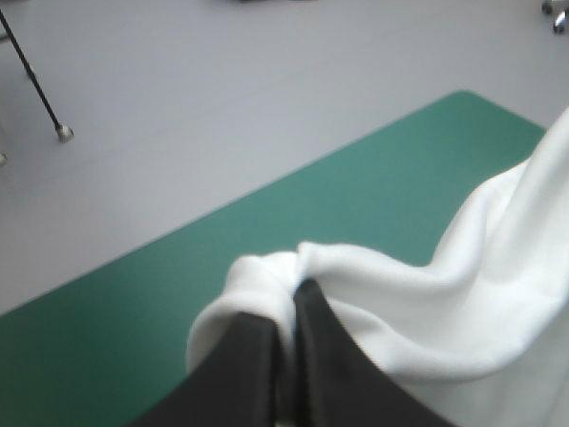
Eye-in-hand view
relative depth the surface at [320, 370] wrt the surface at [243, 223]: -745 millimeters
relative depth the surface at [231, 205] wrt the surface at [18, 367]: 184 millimeters
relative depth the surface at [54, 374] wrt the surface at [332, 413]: 594 millimeters
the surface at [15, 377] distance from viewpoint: 664 millimeters
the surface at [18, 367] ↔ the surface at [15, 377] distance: 15 millimeters
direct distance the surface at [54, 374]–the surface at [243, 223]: 354 millimeters
